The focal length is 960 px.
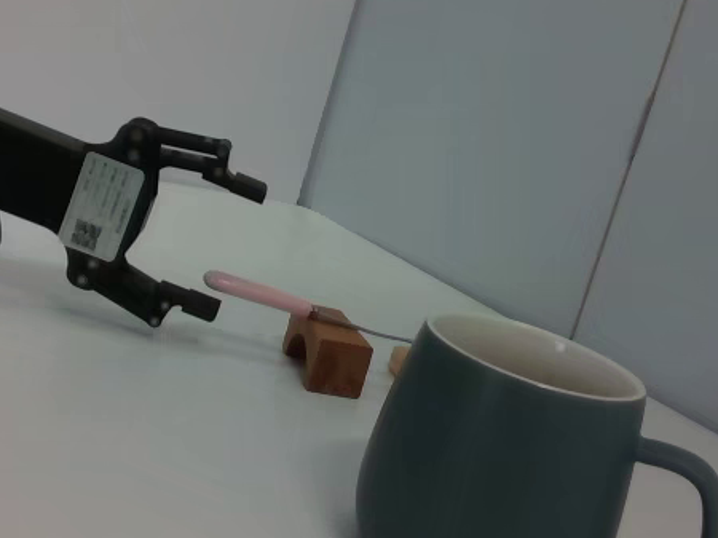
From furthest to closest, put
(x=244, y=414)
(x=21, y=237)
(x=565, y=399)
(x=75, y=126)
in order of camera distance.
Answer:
(x=75, y=126), (x=21, y=237), (x=244, y=414), (x=565, y=399)

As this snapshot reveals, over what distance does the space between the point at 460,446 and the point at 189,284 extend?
337mm

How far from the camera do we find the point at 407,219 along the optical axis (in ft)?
2.942

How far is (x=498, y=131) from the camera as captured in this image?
812 millimetres

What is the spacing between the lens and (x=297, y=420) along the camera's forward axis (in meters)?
0.453

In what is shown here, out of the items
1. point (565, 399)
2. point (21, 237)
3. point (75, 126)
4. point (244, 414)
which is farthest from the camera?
point (75, 126)

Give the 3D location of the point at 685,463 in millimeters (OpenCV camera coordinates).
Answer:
(106, 63, 321)

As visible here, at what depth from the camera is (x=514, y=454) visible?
1.000ft

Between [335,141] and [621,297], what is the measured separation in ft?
1.265

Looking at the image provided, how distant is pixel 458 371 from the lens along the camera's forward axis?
0.312 m

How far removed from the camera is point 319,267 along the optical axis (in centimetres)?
77.5

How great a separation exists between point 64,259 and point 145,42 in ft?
1.175

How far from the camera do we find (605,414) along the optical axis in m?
0.307

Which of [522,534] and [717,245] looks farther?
[717,245]

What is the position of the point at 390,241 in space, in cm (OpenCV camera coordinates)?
(3.0, -2.6, 91.3)

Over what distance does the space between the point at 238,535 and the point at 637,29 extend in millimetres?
519

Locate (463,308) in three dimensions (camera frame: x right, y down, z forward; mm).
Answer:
(83, 32, 775)

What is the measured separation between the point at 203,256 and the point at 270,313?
0.113 m

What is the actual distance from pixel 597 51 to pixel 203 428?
1.541ft

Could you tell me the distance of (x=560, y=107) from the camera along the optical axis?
76.2 cm

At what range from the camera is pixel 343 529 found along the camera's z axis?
1.197ft

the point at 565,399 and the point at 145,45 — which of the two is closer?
the point at 565,399
